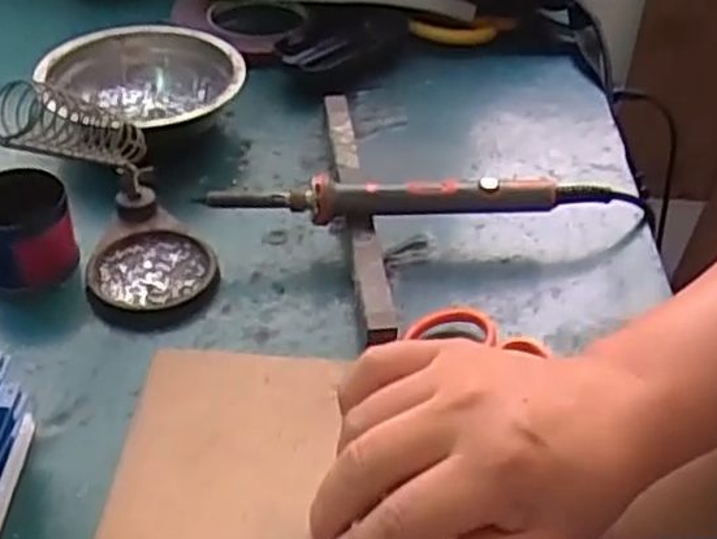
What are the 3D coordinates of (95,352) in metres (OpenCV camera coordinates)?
(-0.126, 0.039, 0.415)

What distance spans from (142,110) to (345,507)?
12.92 inches

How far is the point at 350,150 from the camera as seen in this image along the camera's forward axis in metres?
0.508

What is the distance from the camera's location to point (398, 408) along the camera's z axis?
306 millimetres

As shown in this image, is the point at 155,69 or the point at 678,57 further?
the point at 678,57

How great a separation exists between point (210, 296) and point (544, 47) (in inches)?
13.15

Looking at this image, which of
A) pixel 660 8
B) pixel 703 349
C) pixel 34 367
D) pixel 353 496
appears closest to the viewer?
pixel 353 496

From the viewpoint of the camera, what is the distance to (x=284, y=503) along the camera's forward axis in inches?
13.90

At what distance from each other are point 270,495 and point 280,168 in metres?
0.229

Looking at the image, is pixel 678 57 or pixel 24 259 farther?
pixel 678 57

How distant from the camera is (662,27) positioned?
2.483ft

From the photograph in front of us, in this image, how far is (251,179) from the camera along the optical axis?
1.714 ft

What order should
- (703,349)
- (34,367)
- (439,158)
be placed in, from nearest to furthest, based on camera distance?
(703,349) → (34,367) → (439,158)

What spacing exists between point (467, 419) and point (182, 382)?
16.4cm

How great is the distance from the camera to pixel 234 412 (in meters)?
0.389

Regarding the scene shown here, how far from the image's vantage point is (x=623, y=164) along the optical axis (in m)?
0.538

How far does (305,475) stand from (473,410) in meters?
0.106

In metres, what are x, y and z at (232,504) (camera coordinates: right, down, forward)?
(-0.051, 0.095, 0.354)

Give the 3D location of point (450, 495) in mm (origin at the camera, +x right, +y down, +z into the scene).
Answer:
(30, 72, 276)

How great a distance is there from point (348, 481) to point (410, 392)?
3.8cm

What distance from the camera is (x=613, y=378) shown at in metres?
0.321

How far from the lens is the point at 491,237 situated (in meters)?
0.491

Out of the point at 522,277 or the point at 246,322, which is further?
the point at 522,277
